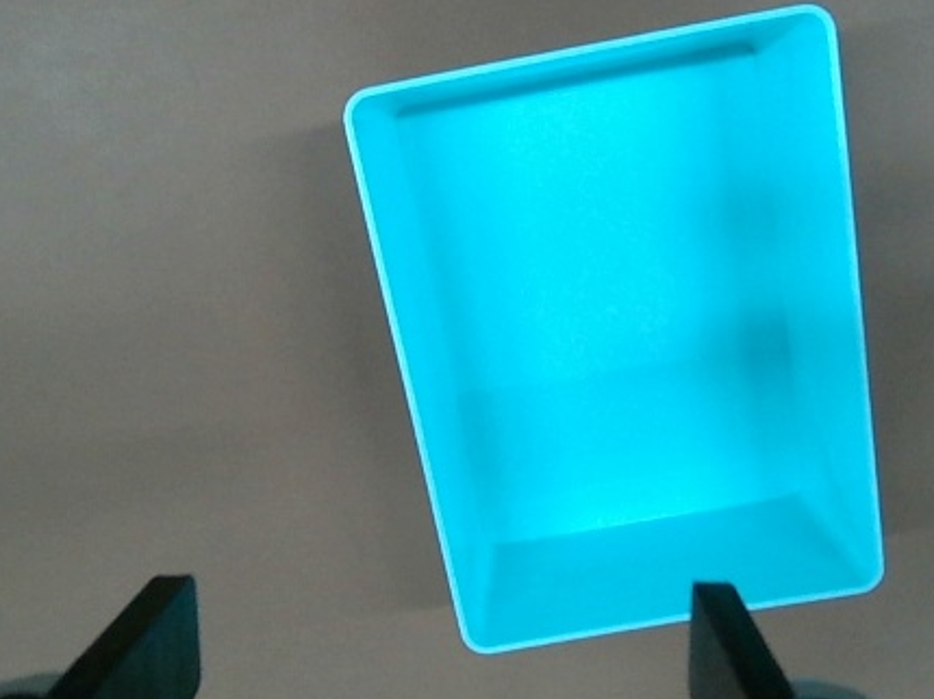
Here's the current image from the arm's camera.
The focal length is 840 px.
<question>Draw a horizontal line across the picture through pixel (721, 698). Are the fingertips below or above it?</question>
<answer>above</answer>
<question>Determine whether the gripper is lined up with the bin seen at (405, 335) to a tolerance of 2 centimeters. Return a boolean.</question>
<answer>false</answer>
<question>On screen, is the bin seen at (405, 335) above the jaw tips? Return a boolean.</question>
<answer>true</answer>
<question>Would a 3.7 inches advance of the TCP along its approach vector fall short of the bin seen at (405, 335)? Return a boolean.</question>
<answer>true</answer>
